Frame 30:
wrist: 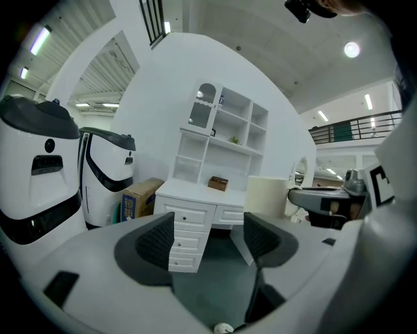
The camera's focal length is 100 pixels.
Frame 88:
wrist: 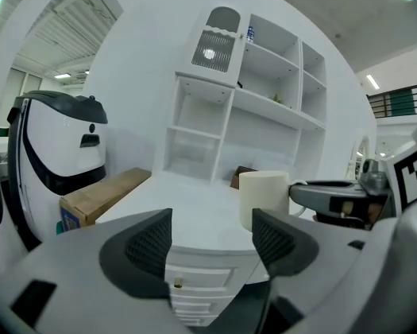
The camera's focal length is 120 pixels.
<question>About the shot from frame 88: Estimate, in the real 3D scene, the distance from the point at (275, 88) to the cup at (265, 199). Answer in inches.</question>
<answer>37.2 inches</answer>
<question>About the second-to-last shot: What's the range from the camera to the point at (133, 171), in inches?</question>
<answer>36.6 inches</answer>
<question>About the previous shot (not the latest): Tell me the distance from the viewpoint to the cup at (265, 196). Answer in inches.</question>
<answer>5.7 inches</answer>
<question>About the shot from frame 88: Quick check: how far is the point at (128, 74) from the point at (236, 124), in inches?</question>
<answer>38.5 inches</answer>
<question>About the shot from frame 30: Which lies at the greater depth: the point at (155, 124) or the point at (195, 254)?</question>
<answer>The point at (155, 124)</answer>
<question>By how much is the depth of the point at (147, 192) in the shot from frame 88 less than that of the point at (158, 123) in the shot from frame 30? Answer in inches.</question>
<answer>28.8 inches</answer>
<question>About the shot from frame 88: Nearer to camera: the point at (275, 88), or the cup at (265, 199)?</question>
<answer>The cup at (265, 199)</answer>
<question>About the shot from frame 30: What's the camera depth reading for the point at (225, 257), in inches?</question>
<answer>36.9 inches</answer>
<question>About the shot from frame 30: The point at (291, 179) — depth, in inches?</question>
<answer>59.1 inches</answer>
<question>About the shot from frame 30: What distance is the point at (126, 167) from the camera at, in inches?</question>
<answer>30.7 inches</answer>
